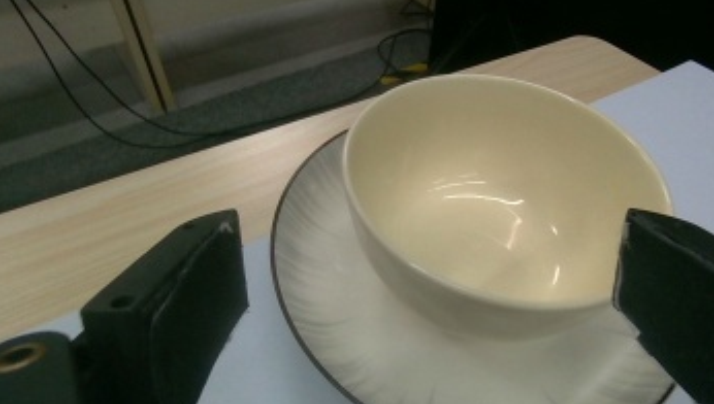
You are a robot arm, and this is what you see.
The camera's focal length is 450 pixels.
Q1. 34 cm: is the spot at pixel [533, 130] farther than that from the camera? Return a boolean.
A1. False

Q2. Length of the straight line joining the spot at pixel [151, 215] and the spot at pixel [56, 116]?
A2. 129.4 cm

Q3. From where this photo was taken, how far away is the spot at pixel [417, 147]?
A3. 20.6 cm

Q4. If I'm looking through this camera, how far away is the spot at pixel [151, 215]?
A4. 26.4 cm

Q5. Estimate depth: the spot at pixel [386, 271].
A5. 15.1 cm

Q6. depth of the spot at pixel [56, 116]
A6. 130.6 cm

